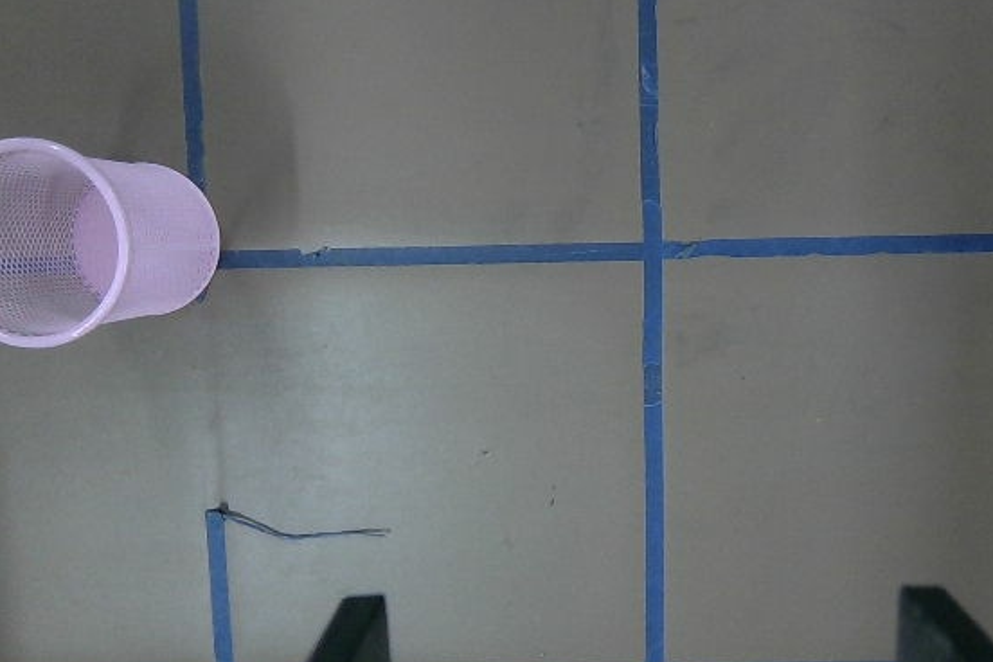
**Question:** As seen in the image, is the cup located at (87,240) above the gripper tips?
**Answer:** yes

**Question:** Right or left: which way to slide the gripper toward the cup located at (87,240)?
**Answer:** left

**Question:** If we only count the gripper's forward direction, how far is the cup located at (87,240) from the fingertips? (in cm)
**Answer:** 30.0cm

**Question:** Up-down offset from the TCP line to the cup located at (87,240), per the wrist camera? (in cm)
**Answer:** up 6.2cm

